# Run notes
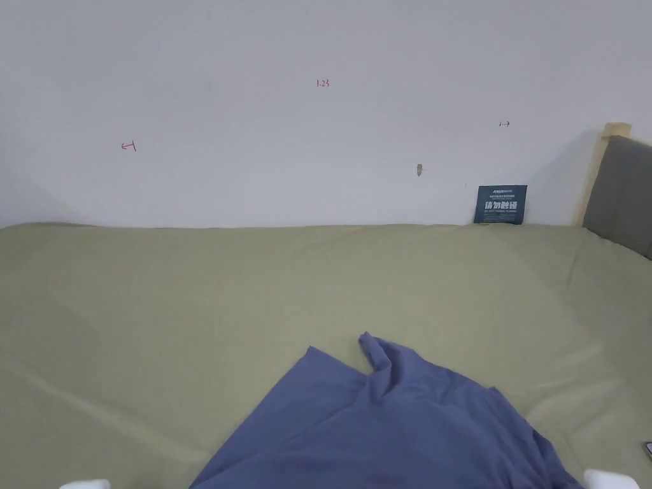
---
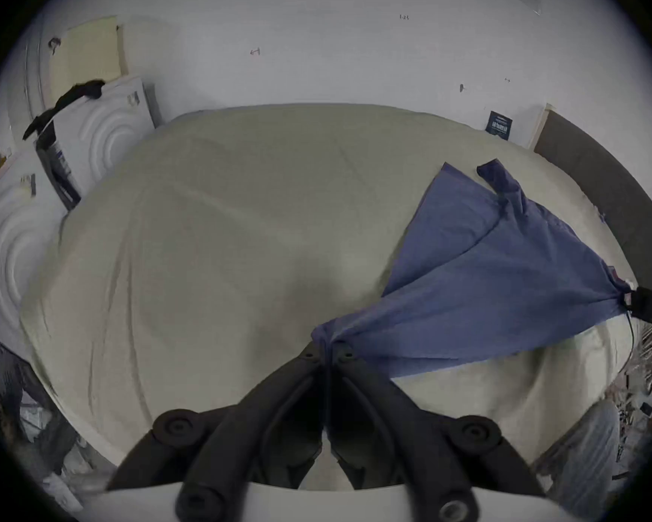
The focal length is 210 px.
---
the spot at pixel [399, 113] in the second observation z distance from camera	58.2 cm
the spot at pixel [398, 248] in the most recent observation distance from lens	22.3 cm
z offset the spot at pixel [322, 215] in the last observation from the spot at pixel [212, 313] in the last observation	7.5 cm
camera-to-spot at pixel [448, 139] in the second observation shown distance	47.7 cm
